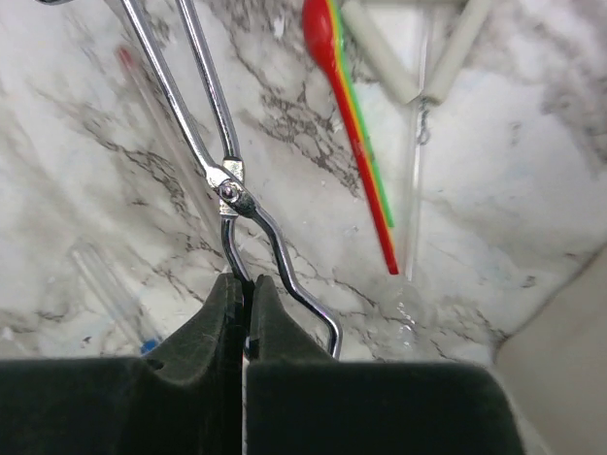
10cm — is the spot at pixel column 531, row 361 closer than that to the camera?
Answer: no
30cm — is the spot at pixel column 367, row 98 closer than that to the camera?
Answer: yes
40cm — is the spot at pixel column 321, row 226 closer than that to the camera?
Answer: yes
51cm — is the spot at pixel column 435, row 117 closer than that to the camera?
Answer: yes
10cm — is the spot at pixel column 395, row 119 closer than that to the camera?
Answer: no
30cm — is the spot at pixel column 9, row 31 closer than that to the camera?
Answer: yes
